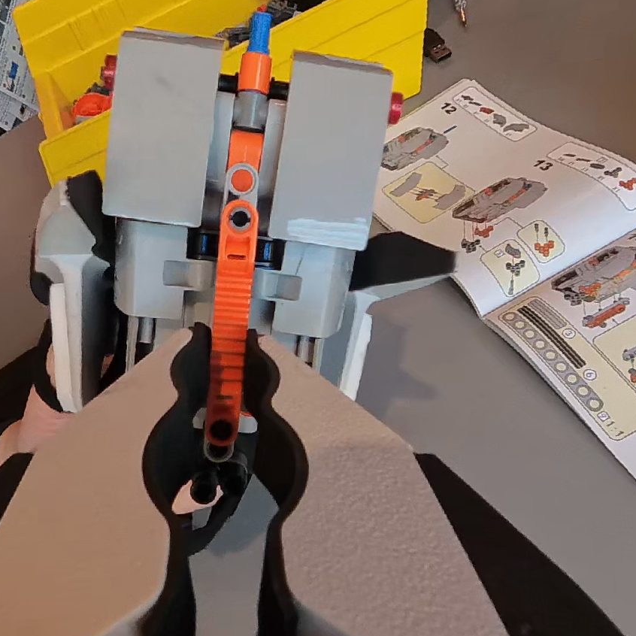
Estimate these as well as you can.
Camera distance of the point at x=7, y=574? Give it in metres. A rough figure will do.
0.07 metres.
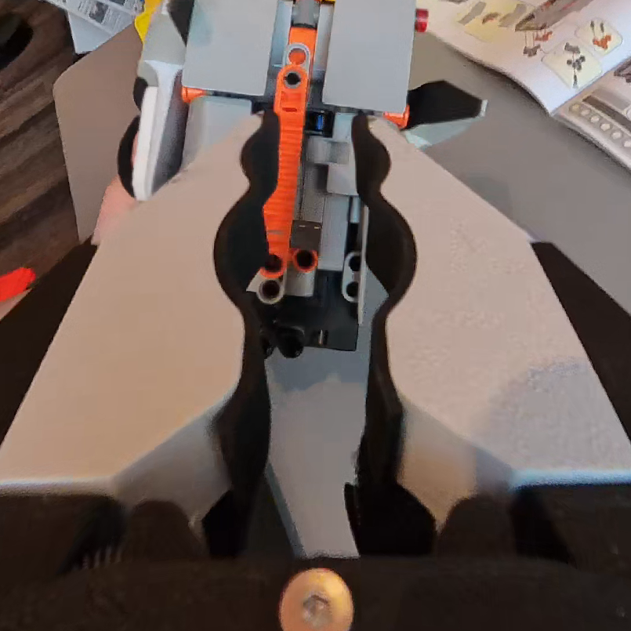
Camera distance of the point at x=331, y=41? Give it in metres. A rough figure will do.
0.17 metres.
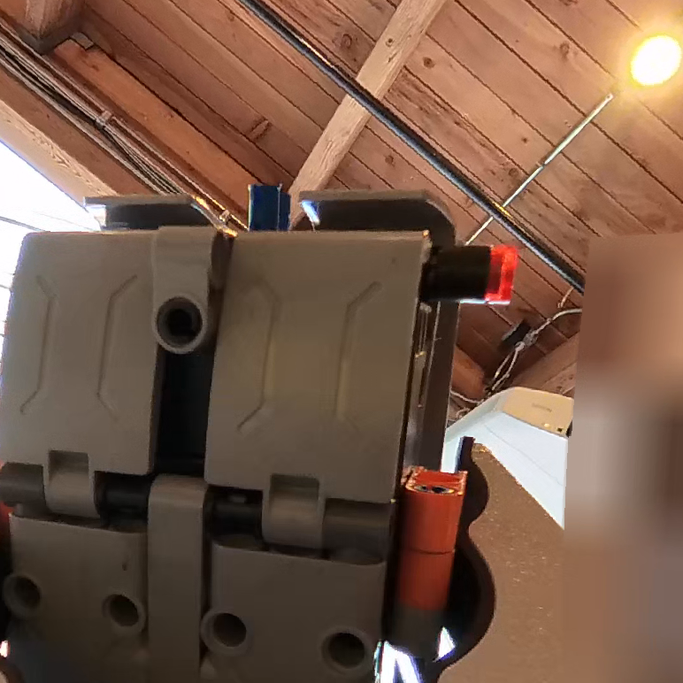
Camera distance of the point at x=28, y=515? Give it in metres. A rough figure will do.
0.10 metres.
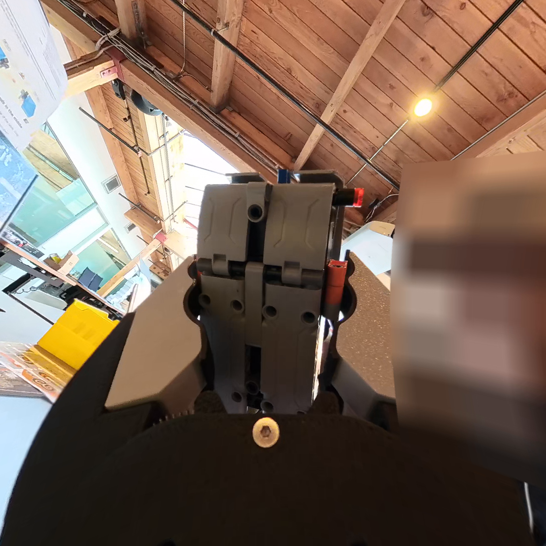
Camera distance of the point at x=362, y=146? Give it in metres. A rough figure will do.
2.50 metres.
